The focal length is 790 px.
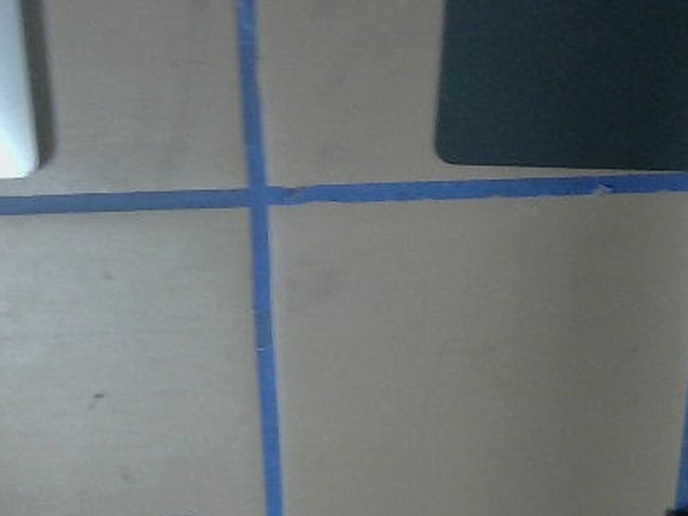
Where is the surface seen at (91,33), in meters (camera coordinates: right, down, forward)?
(-0.123, -0.109, 0.387)

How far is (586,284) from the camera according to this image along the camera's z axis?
41.9 cm

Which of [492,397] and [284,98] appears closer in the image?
[284,98]

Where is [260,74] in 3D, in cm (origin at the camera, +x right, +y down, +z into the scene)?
(-4.1, -9.1, 39.0)

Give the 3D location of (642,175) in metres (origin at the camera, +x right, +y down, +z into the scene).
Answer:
(0.154, -0.043, 0.400)

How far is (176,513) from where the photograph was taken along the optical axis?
1.532ft

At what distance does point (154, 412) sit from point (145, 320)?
0.055 meters

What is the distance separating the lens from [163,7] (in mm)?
382

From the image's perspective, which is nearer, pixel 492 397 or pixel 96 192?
pixel 96 192

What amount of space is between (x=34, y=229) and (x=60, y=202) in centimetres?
2.1

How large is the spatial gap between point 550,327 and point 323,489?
0.161 metres

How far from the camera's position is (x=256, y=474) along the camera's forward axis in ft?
1.503

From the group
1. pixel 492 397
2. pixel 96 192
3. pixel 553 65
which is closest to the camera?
pixel 553 65

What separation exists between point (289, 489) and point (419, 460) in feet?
0.253

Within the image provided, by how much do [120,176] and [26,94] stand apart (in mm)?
58

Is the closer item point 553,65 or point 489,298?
point 553,65

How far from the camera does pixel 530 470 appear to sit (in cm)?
45.4

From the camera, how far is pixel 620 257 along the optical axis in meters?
0.414

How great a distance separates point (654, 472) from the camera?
1.485 ft

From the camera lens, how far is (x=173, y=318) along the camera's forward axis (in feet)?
1.412

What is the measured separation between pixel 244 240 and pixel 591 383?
207 millimetres

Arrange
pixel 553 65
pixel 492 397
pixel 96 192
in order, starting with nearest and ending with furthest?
pixel 553 65 → pixel 96 192 → pixel 492 397

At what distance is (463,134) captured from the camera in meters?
0.395
